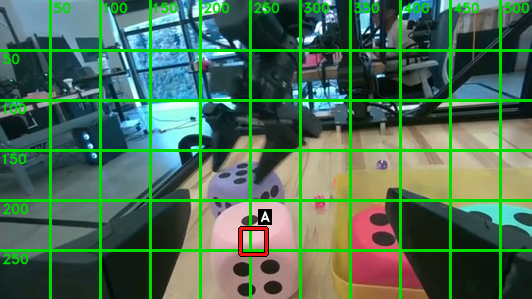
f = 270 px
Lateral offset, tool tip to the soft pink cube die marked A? left by 2.4 centimeters
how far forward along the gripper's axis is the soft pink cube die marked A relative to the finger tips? 10.9 centimeters
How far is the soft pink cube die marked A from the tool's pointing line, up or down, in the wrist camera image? down by 10.7 centimeters
